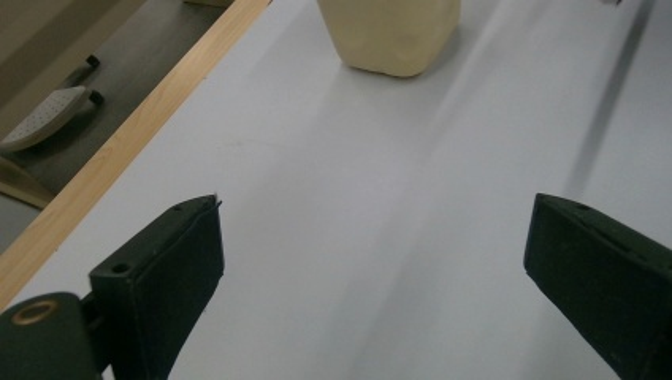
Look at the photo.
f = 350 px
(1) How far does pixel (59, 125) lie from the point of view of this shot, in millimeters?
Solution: I'd say 1428 mm.
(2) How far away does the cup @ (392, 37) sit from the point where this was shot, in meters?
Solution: About 0.225 m from the camera.
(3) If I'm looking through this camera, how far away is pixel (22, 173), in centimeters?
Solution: It's roughly 137.1 cm from the lens.
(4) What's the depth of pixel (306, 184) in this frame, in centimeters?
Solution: It's roughly 24.4 cm from the lens.
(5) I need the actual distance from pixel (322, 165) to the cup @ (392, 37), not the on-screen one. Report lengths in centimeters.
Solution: The distance is about 9.8 cm.
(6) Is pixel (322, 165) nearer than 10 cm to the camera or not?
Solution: nope
